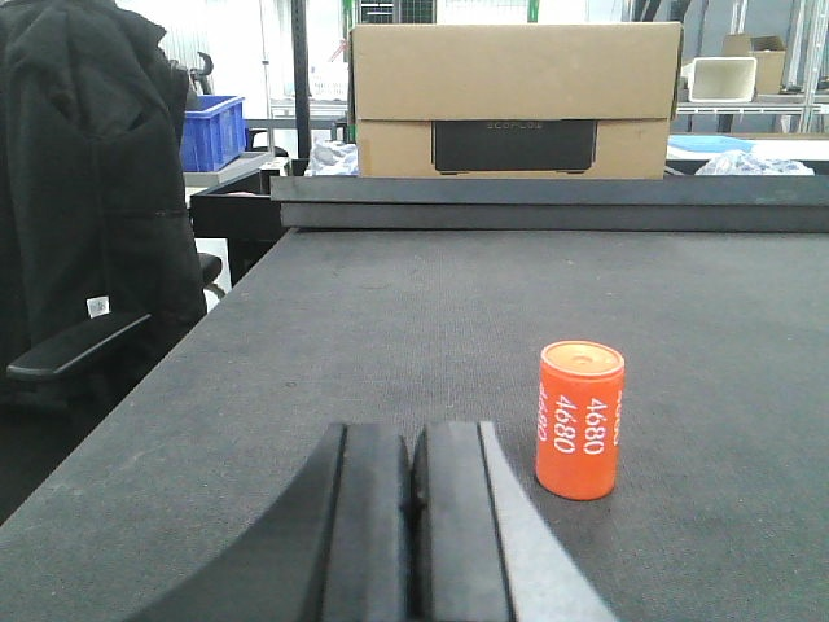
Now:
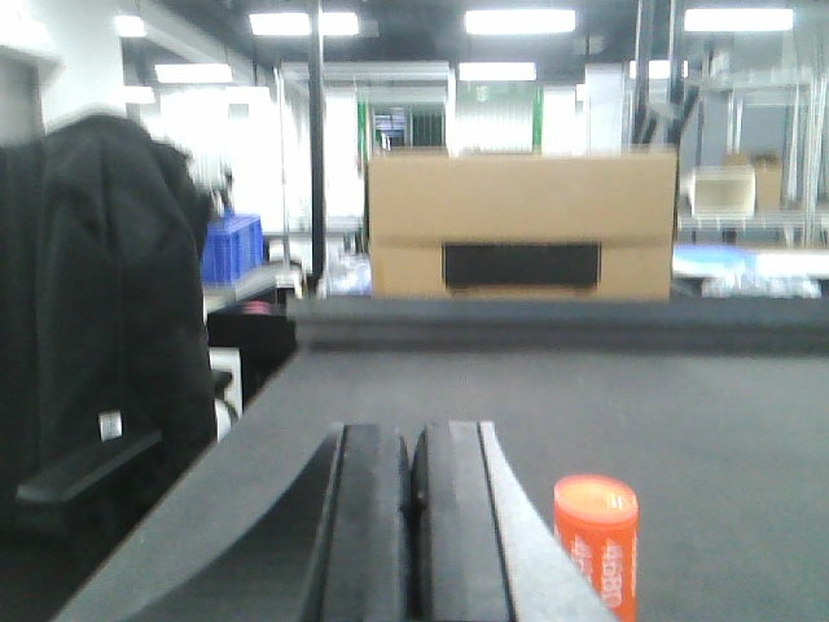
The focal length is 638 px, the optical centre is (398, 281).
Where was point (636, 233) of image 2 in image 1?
[633, 108]
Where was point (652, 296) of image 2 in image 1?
[646, 173]
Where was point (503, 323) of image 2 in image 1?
[493, 204]
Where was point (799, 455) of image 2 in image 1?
[783, 324]
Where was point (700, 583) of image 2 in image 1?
[679, 438]
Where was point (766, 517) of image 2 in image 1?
[747, 380]
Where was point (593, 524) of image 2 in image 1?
[579, 377]
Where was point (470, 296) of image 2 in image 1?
[460, 175]
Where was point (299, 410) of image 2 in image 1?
[287, 288]
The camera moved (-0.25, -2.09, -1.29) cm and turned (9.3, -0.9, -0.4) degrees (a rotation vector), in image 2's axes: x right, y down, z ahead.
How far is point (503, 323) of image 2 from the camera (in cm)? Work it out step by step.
Same point in image 1: (493, 204)
Lens distortion: small
Corrected for the turn = (493, 204) rotated by (-9.3, 0.9, 0.4) degrees = (503, 309)
Disparity in y = 309 − 323 = -14 px
Pixels from centre = 309 − 281 = 28 px
Depth = (focal length × move down − pixels from centre × move ahead) ÷ disparity = (638 × (-2.09) − 28 × (-1.29)) ÷ (-14) = (-1333.42 − (-36.12)) ÷ (-14) = -1297.3 ÷ (-14) = 92.7 cm
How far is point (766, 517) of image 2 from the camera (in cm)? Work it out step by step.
Same point in image 1: (747, 380)
Lens distortion: small
Corrected for the turn = (747, 380) rotated by (-9.3, 0.9, 0.4) degrees = (773, 494)
Disparity in y = 494 − 517 = -23 px
Pixels from centre = 494 − 281 = 213 px
Depth = (focal length × move down − pixels from centre × move ahead) ÷ disparity = (638 × (-2.09) − 213 × (-1.29)) ÷ (-23) = (-1333.42 − (-274.77)) ÷ (-23) = -1058.65 ÷ (-23) = 46.0 cm
